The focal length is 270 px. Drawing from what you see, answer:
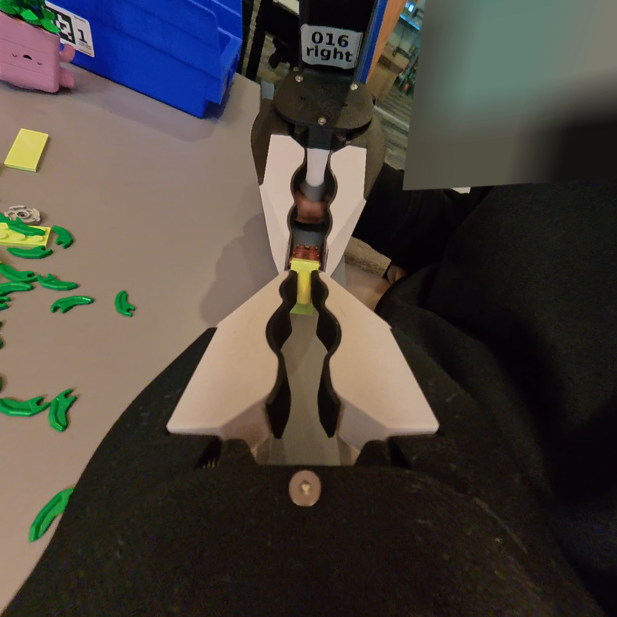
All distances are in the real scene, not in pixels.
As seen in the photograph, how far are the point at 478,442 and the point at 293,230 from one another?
0.249 meters

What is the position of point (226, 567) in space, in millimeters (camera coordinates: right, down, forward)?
(-12, 39, 42)

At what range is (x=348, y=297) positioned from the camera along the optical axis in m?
0.112

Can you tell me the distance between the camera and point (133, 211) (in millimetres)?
217

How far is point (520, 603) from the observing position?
0.039 meters

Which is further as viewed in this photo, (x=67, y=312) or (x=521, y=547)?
(x=67, y=312)

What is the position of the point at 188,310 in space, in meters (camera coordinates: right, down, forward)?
(-0.083, 0.001, 0.189)

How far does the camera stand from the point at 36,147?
20.8cm

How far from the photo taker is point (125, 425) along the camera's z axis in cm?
6.5

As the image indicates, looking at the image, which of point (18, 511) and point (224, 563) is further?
point (18, 511)

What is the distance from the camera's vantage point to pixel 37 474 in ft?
0.393

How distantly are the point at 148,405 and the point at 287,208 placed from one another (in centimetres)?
13.5

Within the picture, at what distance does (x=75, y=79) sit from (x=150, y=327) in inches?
12.05

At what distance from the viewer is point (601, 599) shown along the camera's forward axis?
13.2cm

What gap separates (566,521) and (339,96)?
287 millimetres

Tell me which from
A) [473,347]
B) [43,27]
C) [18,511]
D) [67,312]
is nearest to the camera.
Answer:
[18,511]

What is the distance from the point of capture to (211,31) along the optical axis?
0.866 ft

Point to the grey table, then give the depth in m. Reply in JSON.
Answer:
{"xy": [160, 206], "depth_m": 0.231}
